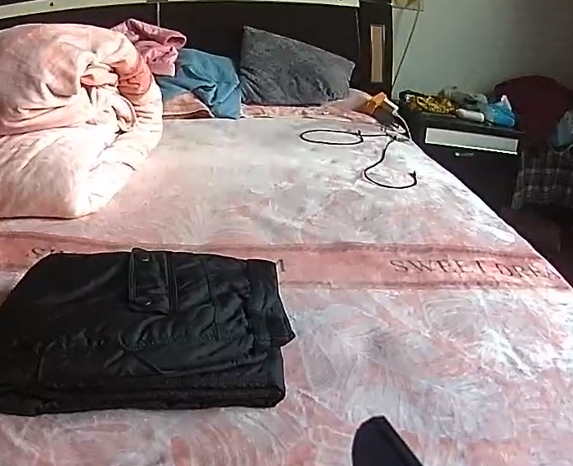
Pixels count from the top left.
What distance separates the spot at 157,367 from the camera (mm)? Approximately 443 mm.
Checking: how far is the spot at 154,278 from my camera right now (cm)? I'd say 55.2 cm.
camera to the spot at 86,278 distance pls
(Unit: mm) The spot at 86,278 sits about 546 mm away.
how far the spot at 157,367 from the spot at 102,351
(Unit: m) Straight line: 0.056 m.
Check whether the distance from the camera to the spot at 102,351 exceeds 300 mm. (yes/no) Yes
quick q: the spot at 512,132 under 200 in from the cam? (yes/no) Yes
